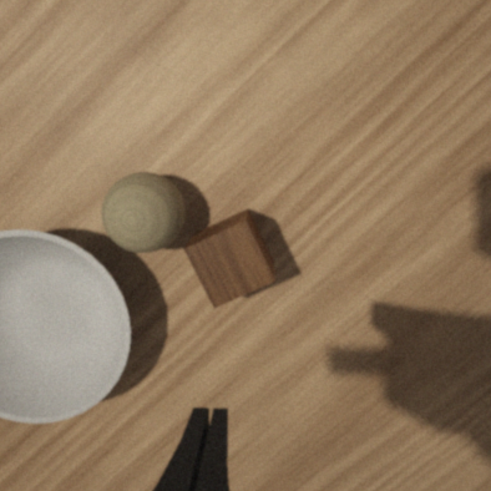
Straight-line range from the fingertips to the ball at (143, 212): 117 millimeters.
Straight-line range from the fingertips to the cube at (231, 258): 112 millimeters.
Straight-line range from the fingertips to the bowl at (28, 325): 189 millimeters.
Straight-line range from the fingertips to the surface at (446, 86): 198 millimeters.
